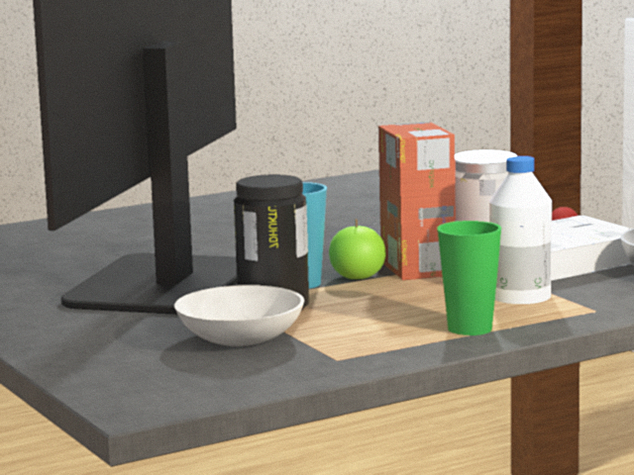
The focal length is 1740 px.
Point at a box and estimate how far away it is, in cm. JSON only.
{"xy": [415, 196], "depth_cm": 198.4}
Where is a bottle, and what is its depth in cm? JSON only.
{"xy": [522, 235], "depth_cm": 187.7}
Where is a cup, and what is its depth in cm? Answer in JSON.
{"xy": [470, 274], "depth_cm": 176.6}
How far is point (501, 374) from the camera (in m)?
1.736
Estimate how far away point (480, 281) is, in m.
1.770
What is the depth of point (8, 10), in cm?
469.0
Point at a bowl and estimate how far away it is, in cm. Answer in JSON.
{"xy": [240, 308], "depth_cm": 184.9}
